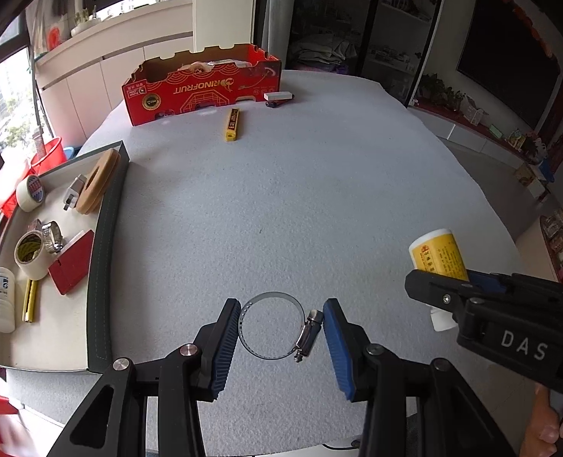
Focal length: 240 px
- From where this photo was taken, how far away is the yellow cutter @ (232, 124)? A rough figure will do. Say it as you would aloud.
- thirty-three centimetres
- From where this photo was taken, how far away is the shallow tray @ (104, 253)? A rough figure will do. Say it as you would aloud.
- seventeen centimetres
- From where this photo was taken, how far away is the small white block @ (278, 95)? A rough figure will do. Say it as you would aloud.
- thirty-nine centimetres
